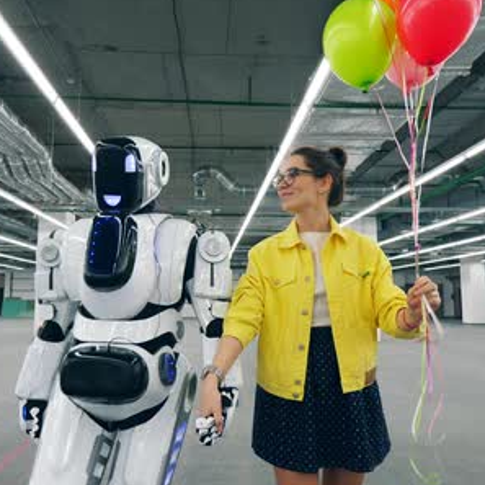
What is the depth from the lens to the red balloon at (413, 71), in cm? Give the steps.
Edge pixels: (393, 48), (439, 72)
Actual size parallel to the image plane ≈ 26.5 cm
Apparent size = √((439 − 393)² + (72 − 48)²) = 52 px
Focal length ≈ 430 px
Distance from the camera = focal length × actual size ÷ apparent size = 430 × 26.5 ÷ 52 = 219.1 cm
